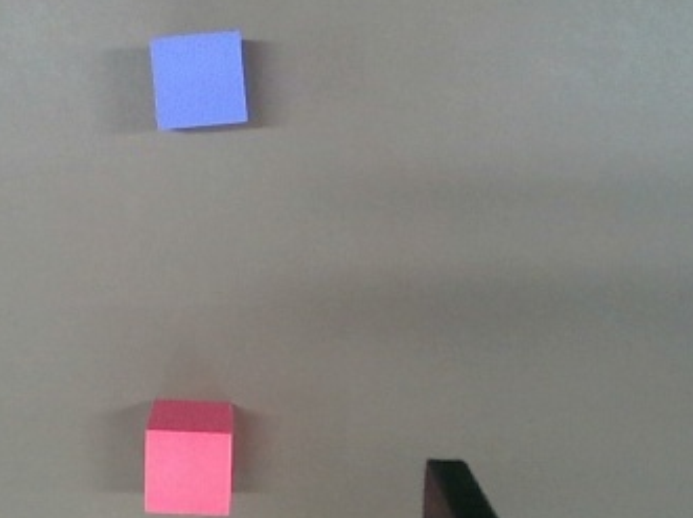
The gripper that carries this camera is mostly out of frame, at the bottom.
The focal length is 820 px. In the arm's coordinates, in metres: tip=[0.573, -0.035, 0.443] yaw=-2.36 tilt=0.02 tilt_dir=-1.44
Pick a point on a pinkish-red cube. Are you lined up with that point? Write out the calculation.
Pinkish-red cube: pixel (190, 458)
Spot straight below the gripper: (216, 239)
Error right in the picture ≈ -0.021 m
Error up in the picture ≈ -0.148 m
Picture right, in the arm's axes = (cos(yaw), sin(yaw)) = (cos(-2.36), sin(-2.36)) = (-0.710, -0.704)
Picture up, in the arm's axes = (-sin(yaw), cos(yaw)) = (0.704, -0.710)
Move = error right × picture right + error up × picture up = -0.021 × (-0.710, -0.704) + (-0.148) × (0.704, -0.710) = (-0.089, 0.120) m
Target = tip + move = (0.573, -0.035) + (-0.089, 0.120) = (0.484, 0.085) m
Length of the move = √((-0.089)² + 0.120²) = 0.149 m
Lined up (within 0.02 m)? 0.149 ≥ 0.02, so no
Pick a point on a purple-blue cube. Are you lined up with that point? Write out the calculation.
Purple-blue cube: pixel (196, 82)
Spot straight below the gripper: (216, 239)
Error right in the picture ≈ -0.010 m
Error up in the picture ≈ 0.112 m
Picture right, in the arm's axes = (cos(yaw), sin(yaw)) = (cos(-2.36), sin(-2.36)) = (-0.710, -0.704)
Picture up, in the arm's axes = (-sin(yaw), cos(yaw)) = (0.704, -0.710)
Move = error right × picture right + error up × picture up = -0.010 × (-0.710, -0.704) + 0.112 × (0.704, -0.710) = (0.086, -0.072) m
Target = tip + move = (0.573, -0.035) + (0.086, -0.072) = (0.659, -0.107) m
Length of the move = √(0.086² + (-0.072)²) = 0.112 m
Lined up (within 0.02 m)? 0.112 ≥ 0.02, so no
